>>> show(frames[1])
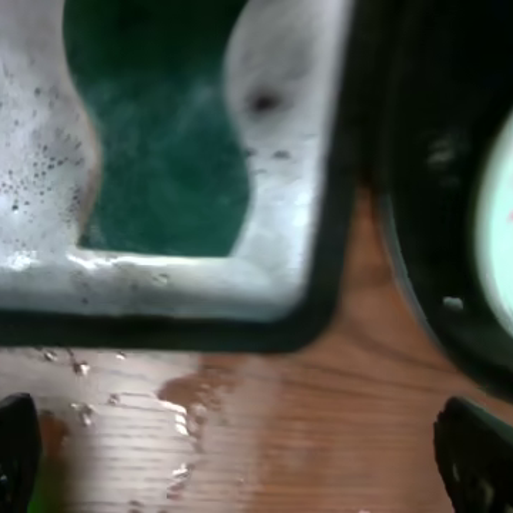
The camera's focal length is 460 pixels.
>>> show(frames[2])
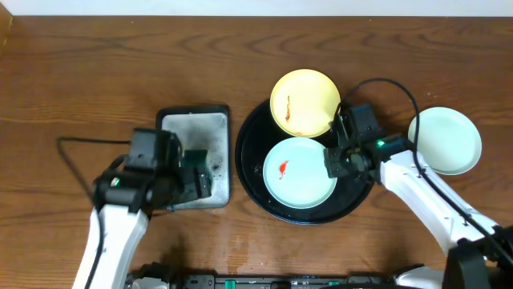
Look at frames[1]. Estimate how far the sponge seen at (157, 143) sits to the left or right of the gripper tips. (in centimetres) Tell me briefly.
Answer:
Should be 3 cm to the left.
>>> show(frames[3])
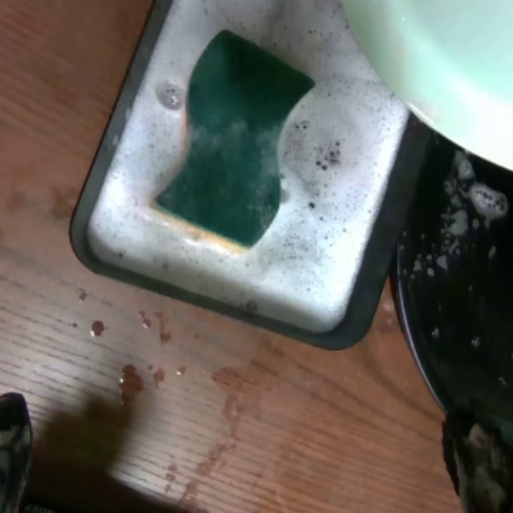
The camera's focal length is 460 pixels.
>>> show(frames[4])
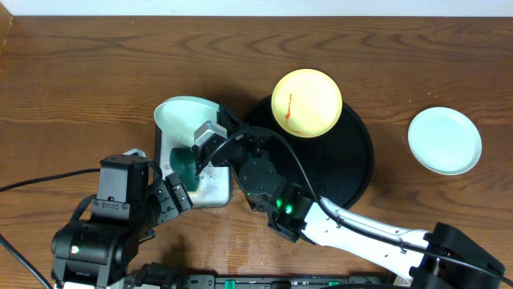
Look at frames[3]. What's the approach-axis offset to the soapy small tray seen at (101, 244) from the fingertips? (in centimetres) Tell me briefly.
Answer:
19 cm forward.
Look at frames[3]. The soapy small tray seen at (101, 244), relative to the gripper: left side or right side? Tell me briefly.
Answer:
My answer: left.
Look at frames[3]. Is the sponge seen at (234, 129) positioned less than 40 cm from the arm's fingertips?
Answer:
yes
